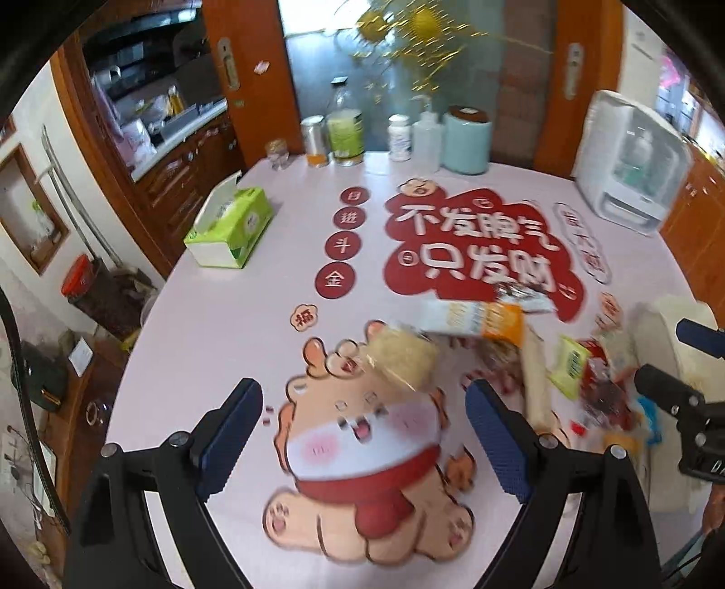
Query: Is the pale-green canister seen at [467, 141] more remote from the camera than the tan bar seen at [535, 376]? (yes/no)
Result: Yes.
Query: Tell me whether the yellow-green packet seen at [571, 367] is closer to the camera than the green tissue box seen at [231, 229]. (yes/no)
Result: Yes.
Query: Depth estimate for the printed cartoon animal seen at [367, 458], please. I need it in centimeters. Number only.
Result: 24.1
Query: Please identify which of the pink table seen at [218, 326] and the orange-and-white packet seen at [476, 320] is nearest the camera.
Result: orange-and-white packet
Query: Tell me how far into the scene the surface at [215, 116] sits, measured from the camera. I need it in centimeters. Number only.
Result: 119.8
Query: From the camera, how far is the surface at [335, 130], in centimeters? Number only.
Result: 47.9
